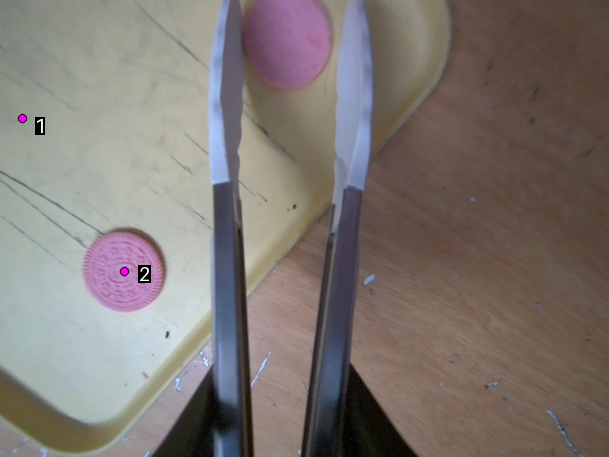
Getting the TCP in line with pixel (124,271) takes 83 millimeters to the left and 5 millimeters up.
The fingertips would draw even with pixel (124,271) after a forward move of 51 millimeters.
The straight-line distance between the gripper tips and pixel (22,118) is 166 millimeters.
